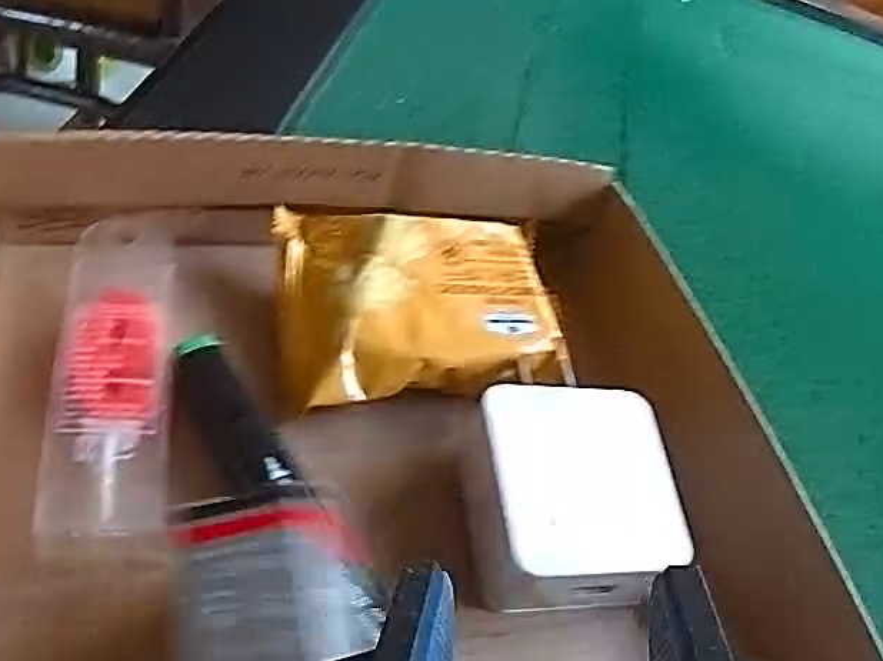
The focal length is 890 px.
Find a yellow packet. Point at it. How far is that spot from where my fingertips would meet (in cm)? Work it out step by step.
Where the fingertips would meet: at (544, 618), depth ≈ 13.1 cm
Yellow packet: at (385, 299), depth ≈ 22.4 cm
Forward = object depth − fingertip depth = 22.4 − 13.1 = 9.3 cm
Right of the fingertips ≈ -4.1 cm
Down from the fingertips ≈ -5.8 cm
Distance = √(forward² + right² + down²) = √(9.3² + (-4.1)² + (-5.8)²) = 11.7 cm
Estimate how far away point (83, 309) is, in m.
0.205
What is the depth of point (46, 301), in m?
0.217
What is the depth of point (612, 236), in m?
0.284
